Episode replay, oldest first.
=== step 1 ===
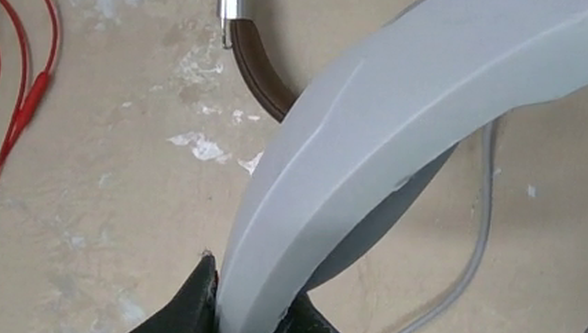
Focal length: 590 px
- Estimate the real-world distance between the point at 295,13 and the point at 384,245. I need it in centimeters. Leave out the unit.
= 14.8
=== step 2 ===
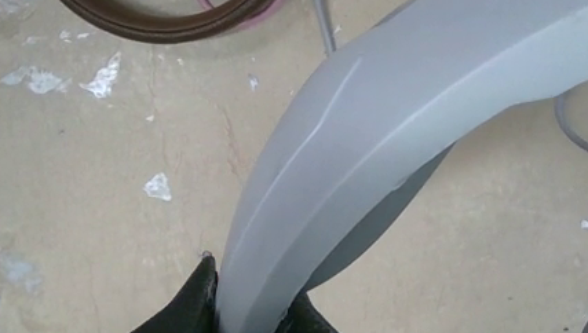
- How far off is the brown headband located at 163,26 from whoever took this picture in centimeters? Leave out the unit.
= 30.2
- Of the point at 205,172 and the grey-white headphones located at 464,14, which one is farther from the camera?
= point at 205,172
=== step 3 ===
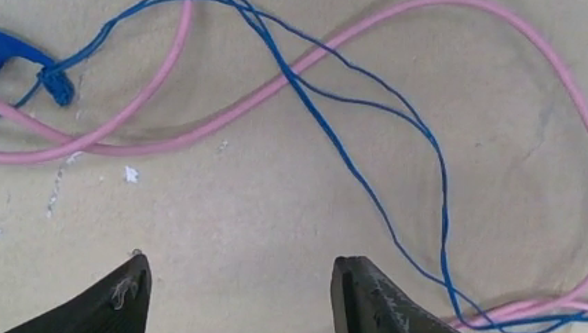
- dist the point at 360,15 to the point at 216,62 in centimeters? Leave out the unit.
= 6.1
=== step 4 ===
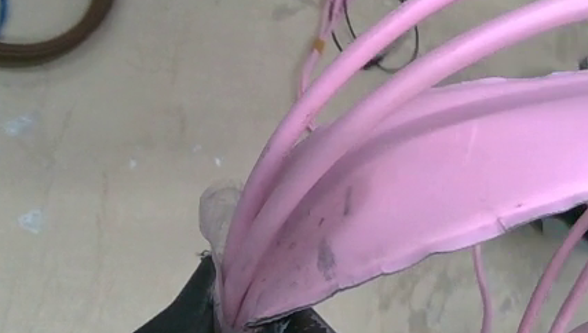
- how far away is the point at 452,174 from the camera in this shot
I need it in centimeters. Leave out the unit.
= 9.8
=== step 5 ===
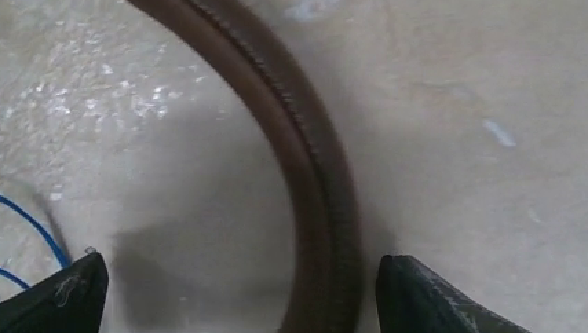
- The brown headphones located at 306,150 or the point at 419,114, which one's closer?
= brown headphones located at 306,150
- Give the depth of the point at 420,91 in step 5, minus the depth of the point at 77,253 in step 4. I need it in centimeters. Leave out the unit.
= -28.8
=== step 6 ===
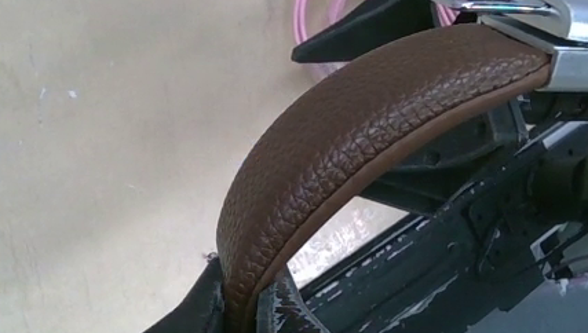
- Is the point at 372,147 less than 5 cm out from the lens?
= no
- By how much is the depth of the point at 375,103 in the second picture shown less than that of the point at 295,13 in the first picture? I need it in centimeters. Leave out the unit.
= 26.8
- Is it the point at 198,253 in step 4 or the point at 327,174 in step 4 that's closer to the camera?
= point at 327,174 in step 4
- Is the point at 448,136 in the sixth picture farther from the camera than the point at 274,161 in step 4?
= yes
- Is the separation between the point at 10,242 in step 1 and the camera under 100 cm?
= yes
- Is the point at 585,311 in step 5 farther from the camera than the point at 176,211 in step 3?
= no
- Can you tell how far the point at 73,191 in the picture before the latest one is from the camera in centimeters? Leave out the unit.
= 15.4
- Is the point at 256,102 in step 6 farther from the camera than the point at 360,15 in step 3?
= yes
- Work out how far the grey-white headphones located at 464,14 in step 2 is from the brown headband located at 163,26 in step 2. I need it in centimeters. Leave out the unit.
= 24.1
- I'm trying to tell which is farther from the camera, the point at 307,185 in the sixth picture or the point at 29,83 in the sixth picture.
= point at 29,83 in the sixth picture
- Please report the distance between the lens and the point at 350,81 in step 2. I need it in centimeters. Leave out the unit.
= 9.2
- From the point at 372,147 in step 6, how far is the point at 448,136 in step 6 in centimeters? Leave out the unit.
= 20.2
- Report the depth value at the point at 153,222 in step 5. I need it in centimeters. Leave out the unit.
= 15.4
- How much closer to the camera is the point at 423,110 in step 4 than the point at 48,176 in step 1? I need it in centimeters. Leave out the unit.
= 29.1
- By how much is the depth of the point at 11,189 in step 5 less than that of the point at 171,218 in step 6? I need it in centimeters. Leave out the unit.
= 32.2
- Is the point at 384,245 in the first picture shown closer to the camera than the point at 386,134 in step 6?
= no
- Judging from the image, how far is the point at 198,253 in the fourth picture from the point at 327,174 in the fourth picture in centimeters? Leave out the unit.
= 39.2
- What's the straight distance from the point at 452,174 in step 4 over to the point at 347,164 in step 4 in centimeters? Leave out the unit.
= 1.8
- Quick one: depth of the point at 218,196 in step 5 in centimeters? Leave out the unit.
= 15.3
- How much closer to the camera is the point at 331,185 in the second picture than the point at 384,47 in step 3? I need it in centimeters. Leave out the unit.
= 16.3
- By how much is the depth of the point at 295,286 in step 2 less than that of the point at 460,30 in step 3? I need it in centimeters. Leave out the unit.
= 16.4
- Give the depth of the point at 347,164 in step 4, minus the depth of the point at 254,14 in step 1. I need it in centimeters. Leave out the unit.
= -24.6
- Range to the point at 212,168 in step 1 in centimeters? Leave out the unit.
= 37.1
